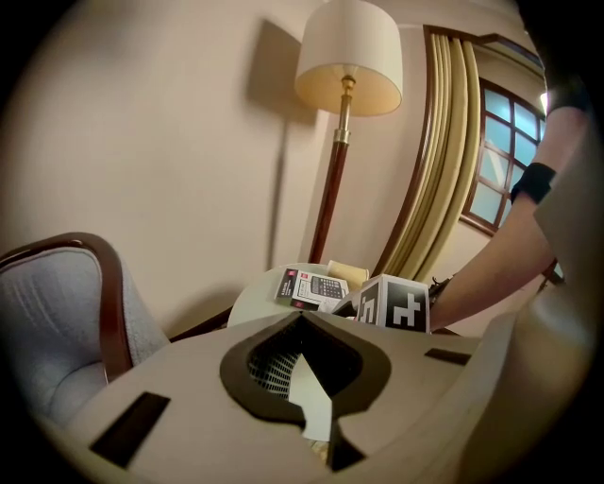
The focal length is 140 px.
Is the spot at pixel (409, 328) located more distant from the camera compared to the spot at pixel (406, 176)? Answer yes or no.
no
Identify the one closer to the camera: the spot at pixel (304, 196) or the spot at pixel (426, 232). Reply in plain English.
The spot at pixel (426, 232) is in front.
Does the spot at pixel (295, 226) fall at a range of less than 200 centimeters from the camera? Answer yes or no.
yes
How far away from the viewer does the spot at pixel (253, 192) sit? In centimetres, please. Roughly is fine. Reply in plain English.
I'd estimate 60 centimeters.
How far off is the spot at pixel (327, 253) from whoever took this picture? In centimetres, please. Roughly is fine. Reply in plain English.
It's about 102 centimeters away.
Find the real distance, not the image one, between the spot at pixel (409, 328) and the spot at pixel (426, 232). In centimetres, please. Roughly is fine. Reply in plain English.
Estimated: 79 centimeters.
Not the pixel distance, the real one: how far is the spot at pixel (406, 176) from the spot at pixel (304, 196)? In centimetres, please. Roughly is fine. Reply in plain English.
I'd say 61 centimeters.
